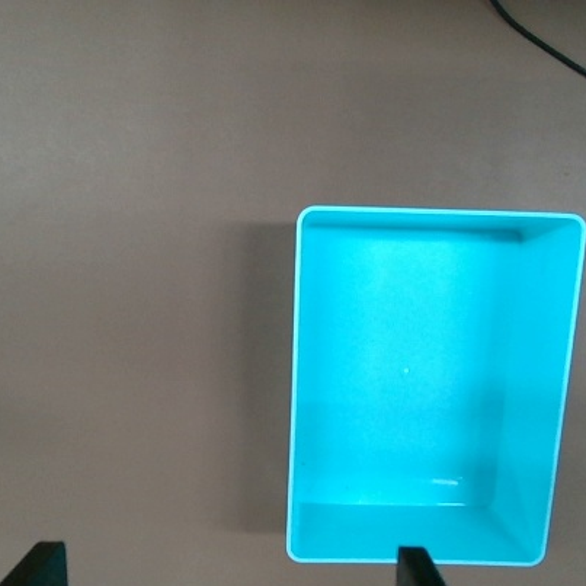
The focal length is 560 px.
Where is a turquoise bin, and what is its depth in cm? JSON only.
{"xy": [434, 316], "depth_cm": 57.2}
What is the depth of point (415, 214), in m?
0.452
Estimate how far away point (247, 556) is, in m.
0.619
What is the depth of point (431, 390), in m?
0.586
